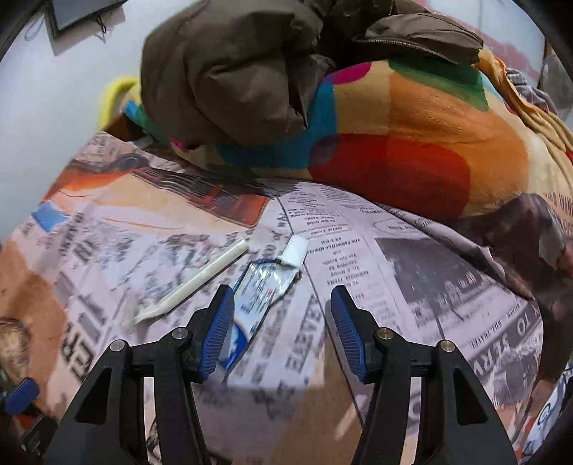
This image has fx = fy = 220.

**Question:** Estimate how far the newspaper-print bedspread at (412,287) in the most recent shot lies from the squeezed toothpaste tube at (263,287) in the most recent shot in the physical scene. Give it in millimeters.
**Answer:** 98

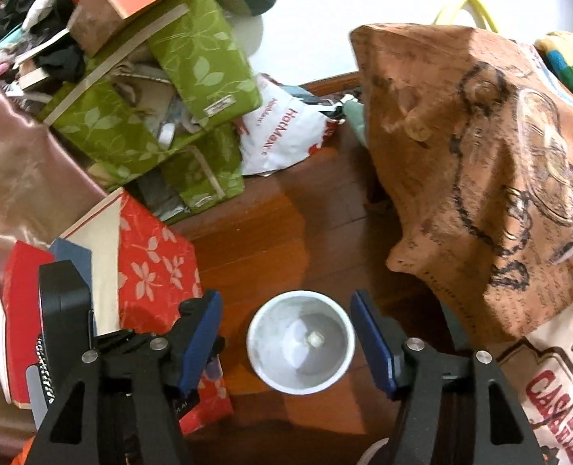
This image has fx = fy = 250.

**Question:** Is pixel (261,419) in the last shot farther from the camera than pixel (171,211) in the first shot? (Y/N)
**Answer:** Y

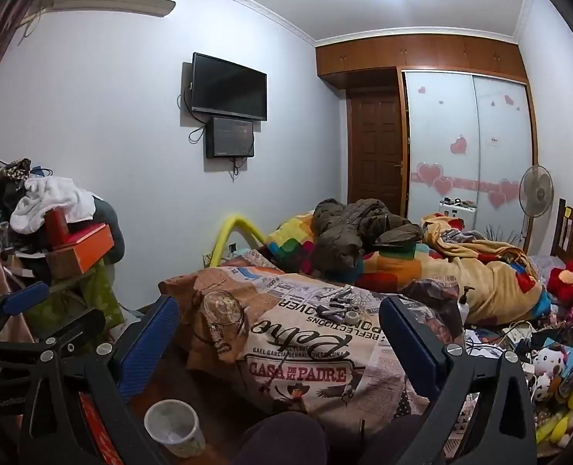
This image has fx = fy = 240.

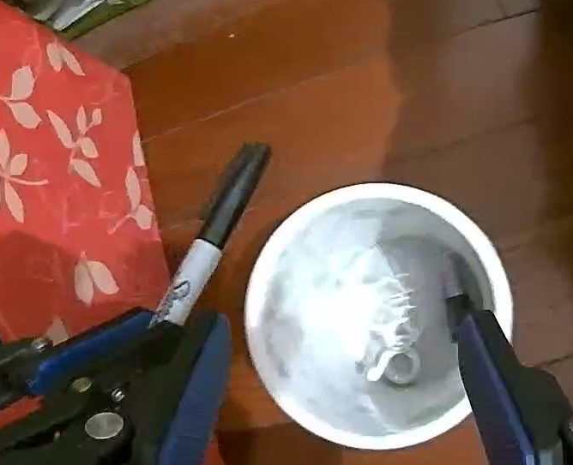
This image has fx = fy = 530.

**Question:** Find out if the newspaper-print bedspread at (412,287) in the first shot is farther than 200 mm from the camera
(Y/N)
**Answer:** N

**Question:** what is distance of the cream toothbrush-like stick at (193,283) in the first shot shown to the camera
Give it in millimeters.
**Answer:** 139

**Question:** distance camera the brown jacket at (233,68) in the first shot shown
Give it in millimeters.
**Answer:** 110

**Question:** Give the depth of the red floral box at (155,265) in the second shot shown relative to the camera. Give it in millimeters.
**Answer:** 480

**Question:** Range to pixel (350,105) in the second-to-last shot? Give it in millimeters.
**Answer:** 2929

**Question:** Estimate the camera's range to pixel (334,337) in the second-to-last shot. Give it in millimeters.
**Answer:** 557

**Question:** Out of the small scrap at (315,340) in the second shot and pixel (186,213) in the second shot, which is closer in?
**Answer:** small scrap at (315,340) in the second shot

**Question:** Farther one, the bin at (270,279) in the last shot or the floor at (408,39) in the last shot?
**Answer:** floor

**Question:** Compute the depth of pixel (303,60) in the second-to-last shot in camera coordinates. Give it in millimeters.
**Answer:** 2167

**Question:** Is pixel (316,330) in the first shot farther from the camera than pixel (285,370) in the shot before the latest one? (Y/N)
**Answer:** N

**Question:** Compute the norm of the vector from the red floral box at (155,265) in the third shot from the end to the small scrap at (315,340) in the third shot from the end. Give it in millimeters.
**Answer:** 396

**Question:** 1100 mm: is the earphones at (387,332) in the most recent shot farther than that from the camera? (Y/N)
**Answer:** N

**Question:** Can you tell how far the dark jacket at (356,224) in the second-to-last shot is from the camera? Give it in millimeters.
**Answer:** 938

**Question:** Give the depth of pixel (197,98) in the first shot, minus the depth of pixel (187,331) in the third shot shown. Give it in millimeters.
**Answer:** -598

